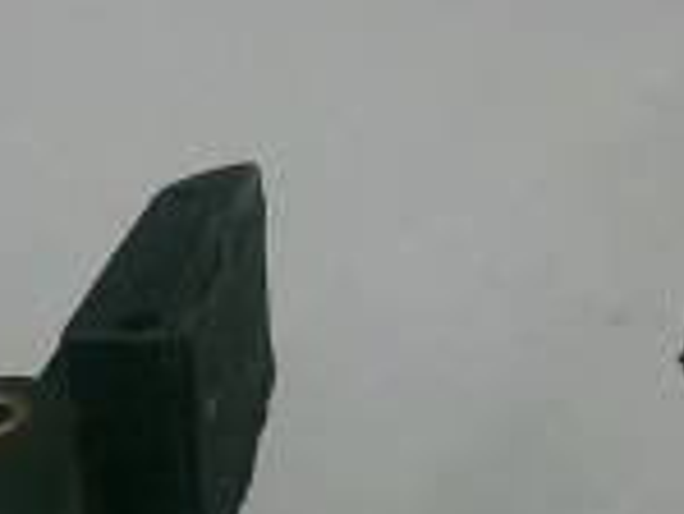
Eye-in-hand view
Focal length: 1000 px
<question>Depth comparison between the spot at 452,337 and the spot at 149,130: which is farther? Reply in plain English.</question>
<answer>I'd go with the spot at 149,130.</answer>
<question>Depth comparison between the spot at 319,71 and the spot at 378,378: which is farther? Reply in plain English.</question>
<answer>I'd go with the spot at 319,71.</answer>
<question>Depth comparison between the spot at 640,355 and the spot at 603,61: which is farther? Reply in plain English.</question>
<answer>I'd go with the spot at 603,61.</answer>
